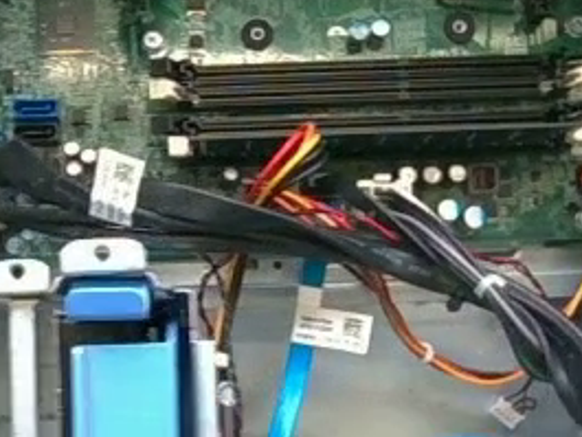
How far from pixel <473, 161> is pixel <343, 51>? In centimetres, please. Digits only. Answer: 6.3
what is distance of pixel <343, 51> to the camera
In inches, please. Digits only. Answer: 13.3
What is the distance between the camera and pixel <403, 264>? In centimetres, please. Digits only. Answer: 27.1
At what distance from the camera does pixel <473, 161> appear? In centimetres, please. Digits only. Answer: 33.3
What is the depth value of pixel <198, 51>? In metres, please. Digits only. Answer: 0.332
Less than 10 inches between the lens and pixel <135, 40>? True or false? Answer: false
